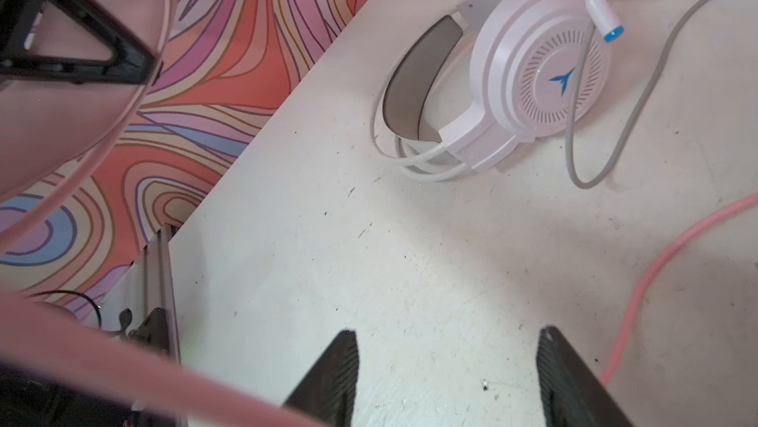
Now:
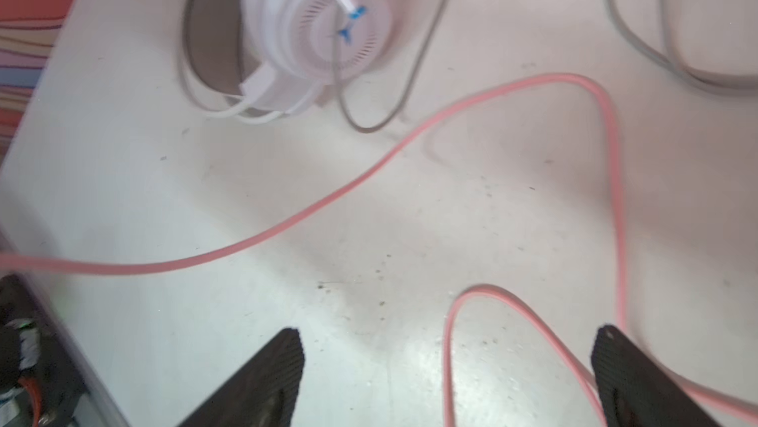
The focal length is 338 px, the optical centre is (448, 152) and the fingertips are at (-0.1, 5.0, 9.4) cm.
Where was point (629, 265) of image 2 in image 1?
out of view
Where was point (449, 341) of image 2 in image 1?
out of view
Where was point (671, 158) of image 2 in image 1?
out of view
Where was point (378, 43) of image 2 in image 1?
[591, 96]
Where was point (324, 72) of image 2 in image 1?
[530, 123]
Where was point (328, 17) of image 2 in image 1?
[554, 60]
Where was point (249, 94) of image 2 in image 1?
[445, 140]
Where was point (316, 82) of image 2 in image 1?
[514, 137]
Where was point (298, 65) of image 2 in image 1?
[512, 108]
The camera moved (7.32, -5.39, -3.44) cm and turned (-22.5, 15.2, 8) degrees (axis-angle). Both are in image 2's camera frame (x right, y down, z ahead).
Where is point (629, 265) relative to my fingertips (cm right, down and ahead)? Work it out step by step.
In image 1: out of view, so can't triangulate
Estimated depth ≈ 18.9 cm
Right of the camera ≈ 10.2 cm
Down from the camera ≈ 6.0 cm
From the fingertips = (right, down, depth) - fingertips = (10.2, 6.0, 18.9) - (-0.1, 5.0, 9.4) = (10.3, 1.0, 9.5) cm
Between the fingers? no
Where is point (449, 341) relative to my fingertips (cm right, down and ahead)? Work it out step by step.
In image 1: out of view, so can't triangulate
Estimated depth ≈ 21.6 cm
Right of the camera ≈ 0.1 cm
Down from the camera ≈ 11.3 cm
From the fingertips = (right, down, depth) - fingertips = (0.1, 11.3, 21.6) - (-0.1, 5.0, 9.4) = (0.2, 6.3, 12.2) cm
Between the fingers? no
